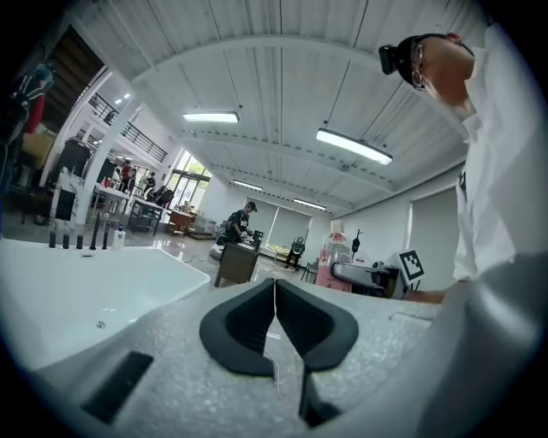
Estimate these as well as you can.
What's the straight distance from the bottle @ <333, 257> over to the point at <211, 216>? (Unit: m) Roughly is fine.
About 5.72 m.
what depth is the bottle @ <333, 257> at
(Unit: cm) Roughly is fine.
About 22 cm.
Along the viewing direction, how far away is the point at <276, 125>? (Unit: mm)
About 2043 mm.
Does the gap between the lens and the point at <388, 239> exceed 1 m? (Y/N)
Y.
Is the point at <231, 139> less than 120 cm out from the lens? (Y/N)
N.
